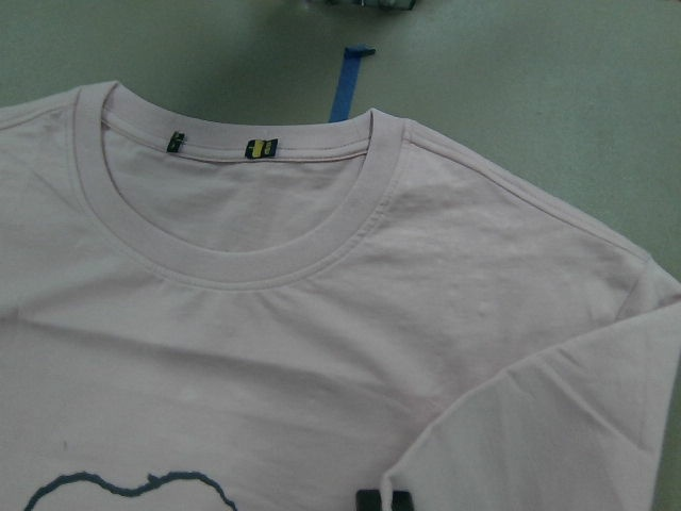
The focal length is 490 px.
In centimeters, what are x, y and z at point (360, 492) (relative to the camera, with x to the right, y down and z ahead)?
(0.7, 9.7, 20.0)

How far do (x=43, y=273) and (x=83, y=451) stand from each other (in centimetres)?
9.4

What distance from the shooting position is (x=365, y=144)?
26.8 centimetres

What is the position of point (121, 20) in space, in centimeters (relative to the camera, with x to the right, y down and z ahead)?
(-13.8, -14.6, 30.8)

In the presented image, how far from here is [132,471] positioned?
0.22m

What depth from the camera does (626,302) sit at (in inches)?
9.08

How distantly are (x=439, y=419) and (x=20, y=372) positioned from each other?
0.662 ft

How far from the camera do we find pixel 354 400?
226 mm

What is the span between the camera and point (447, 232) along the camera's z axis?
24.9 centimetres

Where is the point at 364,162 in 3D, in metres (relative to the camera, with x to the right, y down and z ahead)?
(0.012, -0.049, 0.264)

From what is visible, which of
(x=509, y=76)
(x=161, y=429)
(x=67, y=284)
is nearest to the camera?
(x=161, y=429)

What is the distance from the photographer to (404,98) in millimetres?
275

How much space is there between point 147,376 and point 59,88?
0.606ft

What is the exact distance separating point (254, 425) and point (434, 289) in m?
0.11

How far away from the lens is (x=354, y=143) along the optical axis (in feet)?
0.88

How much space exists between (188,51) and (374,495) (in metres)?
0.26

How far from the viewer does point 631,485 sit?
20.5cm

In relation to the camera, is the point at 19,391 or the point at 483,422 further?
the point at 19,391

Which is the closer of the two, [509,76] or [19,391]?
[19,391]

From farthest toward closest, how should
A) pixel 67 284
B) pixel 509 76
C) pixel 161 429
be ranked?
pixel 509 76 → pixel 67 284 → pixel 161 429

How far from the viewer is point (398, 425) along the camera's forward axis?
22.1cm

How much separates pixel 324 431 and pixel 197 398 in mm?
62

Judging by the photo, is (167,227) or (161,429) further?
(167,227)
